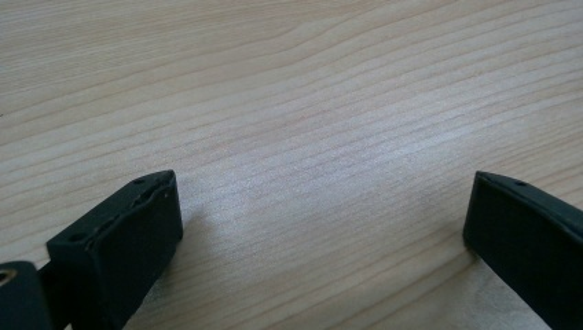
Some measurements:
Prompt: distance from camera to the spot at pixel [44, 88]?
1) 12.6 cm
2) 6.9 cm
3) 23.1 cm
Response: 1

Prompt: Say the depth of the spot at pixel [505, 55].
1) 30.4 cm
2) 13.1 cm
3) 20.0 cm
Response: 2

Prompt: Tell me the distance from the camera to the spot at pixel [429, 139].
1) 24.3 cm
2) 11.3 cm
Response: 2

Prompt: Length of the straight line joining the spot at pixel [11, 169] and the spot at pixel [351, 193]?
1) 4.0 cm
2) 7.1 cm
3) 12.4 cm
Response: 3

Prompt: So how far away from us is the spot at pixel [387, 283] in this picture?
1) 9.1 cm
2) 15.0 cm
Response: 1

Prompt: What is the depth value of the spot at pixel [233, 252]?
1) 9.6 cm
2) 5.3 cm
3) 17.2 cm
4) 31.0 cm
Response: 1

